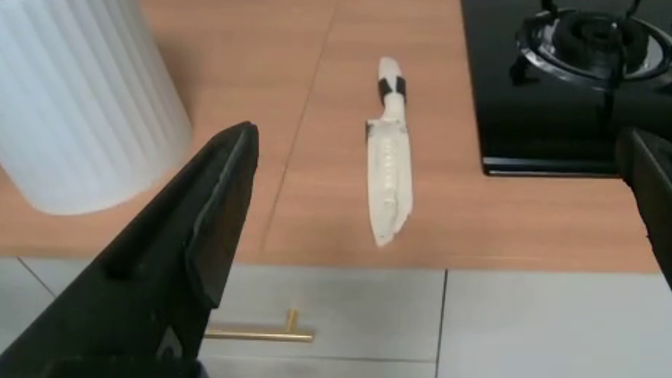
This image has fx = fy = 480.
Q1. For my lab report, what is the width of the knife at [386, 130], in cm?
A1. Approximately 4.0cm.

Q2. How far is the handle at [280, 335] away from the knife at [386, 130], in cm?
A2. Approximately 23.9cm.

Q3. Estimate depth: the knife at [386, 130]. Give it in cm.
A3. Approximately 48.5cm.

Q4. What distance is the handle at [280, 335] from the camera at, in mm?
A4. Approximately 492mm.

